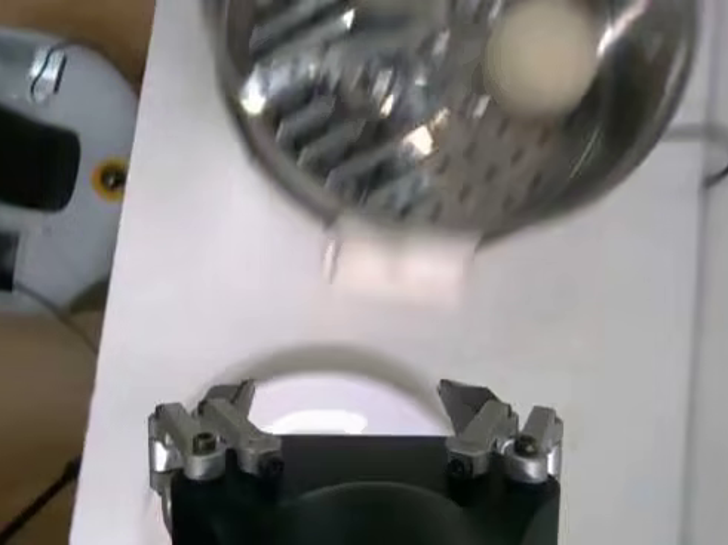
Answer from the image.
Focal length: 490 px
- What's the z-distance of the point at (319, 396) from the camera?
- approximately 45.4 centimeters
- In this picture, how far from the camera is the point at (120, 372)?
- approximately 43.6 centimeters
- How far from the camera would you say the point at (381, 179) is?
- approximately 34.2 centimeters
- What depth does the camera see the point at (178, 277) at?
- approximately 45.1 centimeters
